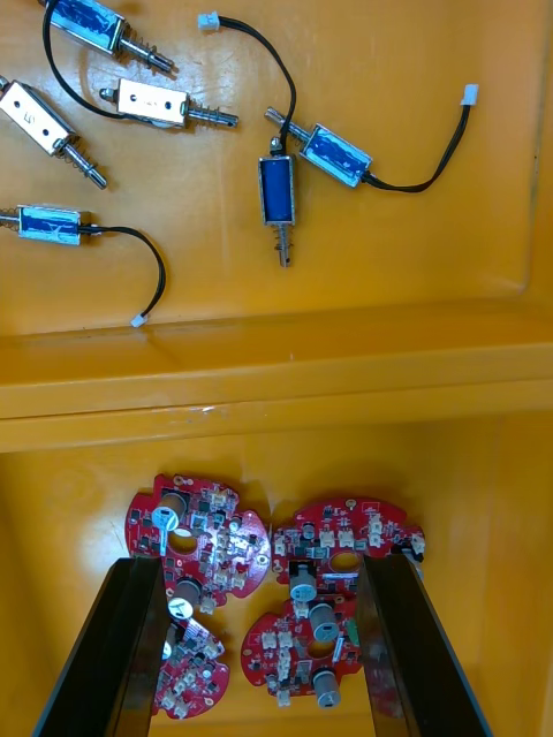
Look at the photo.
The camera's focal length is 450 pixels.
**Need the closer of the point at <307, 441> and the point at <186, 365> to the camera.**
The closer one is the point at <186, 365>.

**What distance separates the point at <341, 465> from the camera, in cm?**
Somewhere near 26.5cm.

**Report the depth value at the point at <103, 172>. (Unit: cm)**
Looks like 21.8cm.

